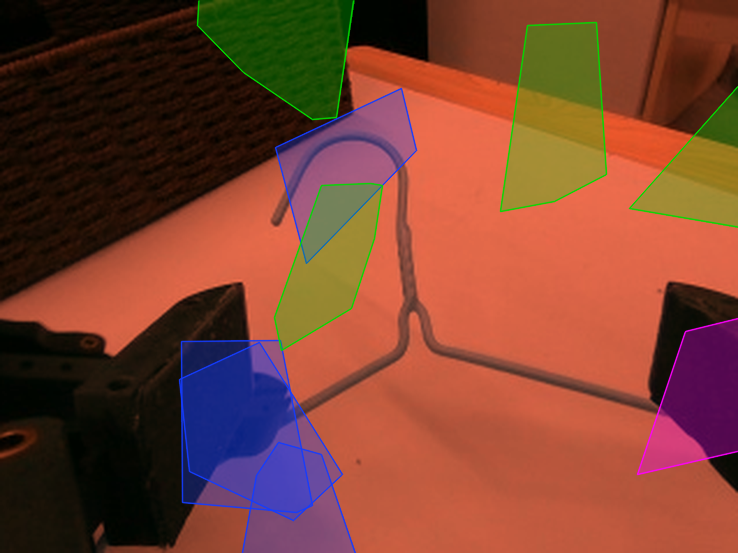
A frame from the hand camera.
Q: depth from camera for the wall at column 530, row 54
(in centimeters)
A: Looking through the camera, the wall at column 530, row 54 is about 143.4 cm away.
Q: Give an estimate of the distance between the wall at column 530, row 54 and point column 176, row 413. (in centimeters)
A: As the crow flies, the wall at column 530, row 54 to point column 176, row 413 is 159.8 cm.
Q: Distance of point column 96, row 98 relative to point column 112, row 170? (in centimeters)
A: Between point column 112, row 170 and point column 96, row 98, the distance is 4.5 cm.
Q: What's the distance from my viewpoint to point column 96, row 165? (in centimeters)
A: The depth of point column 96, row 165 is 33.7 cm.
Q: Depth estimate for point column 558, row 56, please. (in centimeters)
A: The z-distance from the camera to point column 558, row 56 is 138.4 cm.
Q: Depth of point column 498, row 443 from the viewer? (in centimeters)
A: The z-distance from the camera to point column 498, row 443 is 21.6 cm.
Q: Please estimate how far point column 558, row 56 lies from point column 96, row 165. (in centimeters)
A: The distance of point column 558, row 56 from point column 96, row 165 is about 138.2 cm.
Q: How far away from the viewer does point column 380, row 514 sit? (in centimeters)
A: The camera sees point column 380, row 514 at a depth of 20.3 cm.
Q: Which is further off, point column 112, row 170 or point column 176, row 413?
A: Of point column 112, row 170 and point column 176, row 413, the one with the larger depth is point column 112, row 170.
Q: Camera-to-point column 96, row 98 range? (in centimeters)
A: The picture puts point column 96, row 98 at a depth of 32.2 cm.
